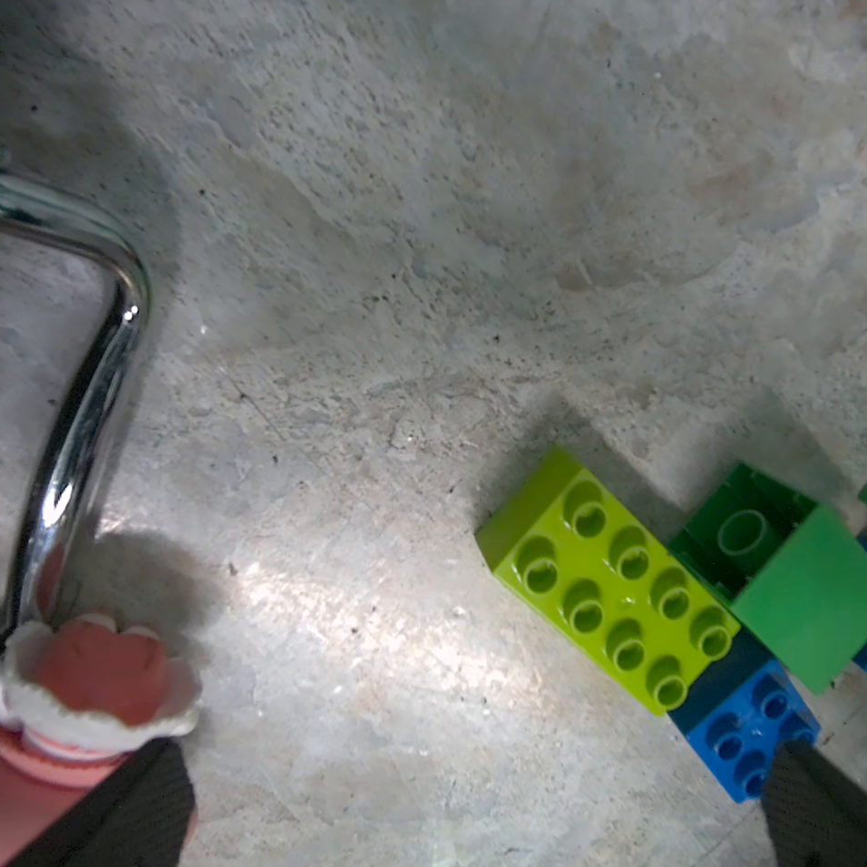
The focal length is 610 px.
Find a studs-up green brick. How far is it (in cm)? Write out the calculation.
Location: (562, 542)
Opposite edges: (565, 633), (652, 537)
Size in pixels = √((652 − 565)² + (633 − 537)²) = 130 px
True size ≈ 2.9 cm
Distance = focal length × true size / size in pixels = 610 × 2.9 / 130 = 13.6 cm
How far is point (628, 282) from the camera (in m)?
0.15
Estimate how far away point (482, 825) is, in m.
0.18
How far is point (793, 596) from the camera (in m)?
0.14
